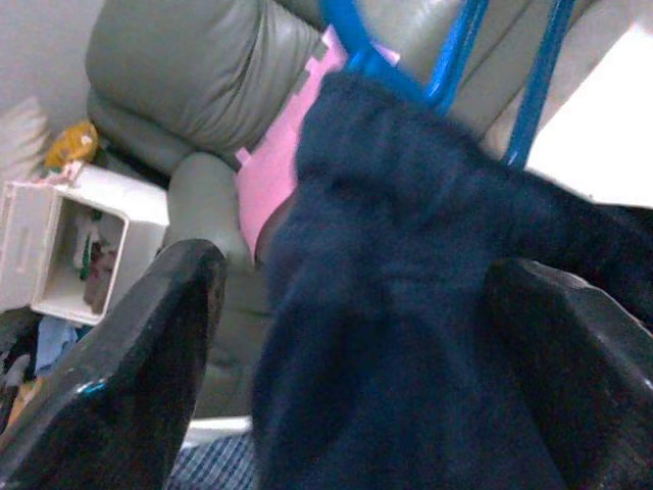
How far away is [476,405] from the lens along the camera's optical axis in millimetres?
86

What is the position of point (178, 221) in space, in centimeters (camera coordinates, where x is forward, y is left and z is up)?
(109.4, 40.2, 6.1)

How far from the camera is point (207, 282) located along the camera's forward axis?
8.7 centimetres

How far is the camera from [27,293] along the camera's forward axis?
1043 mm

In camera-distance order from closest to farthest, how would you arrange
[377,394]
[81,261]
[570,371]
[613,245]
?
1. [570,371]
2. [377,394]
3. [613,245]
4. [81,261]

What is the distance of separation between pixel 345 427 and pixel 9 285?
1.204m

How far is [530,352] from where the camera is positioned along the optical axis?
0.280 ft

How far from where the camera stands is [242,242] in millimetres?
978

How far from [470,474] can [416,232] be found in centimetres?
5.3

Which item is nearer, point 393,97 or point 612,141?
point 393,97

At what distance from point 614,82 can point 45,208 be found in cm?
133.4

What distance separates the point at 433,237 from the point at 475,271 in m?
0.015

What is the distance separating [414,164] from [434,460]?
0.065m

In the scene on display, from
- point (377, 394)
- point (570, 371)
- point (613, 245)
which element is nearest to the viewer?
point (570, 371)

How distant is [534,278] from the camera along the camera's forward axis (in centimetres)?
8.8

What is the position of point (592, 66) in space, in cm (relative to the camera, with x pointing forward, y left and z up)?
(92.0, -58.9, 39.7)

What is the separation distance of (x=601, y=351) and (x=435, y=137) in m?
0.058

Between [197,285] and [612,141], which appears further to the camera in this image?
[612,141]

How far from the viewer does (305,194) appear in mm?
106

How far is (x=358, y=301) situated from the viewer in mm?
95

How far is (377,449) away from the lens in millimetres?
86

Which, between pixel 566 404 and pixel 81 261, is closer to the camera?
pixel 566 404

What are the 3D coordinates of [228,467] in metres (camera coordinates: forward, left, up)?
(0.728, 0.180, -0.396)
